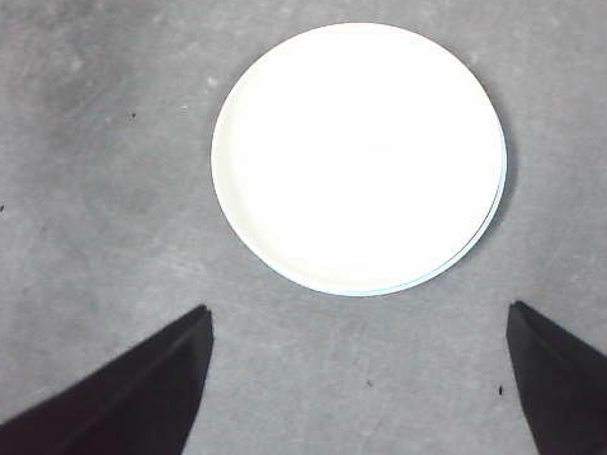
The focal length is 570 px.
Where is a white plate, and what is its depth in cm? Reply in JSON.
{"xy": [358, 155], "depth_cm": 42.7}
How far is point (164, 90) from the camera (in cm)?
47.1
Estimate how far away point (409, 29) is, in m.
0.473
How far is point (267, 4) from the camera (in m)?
0.499
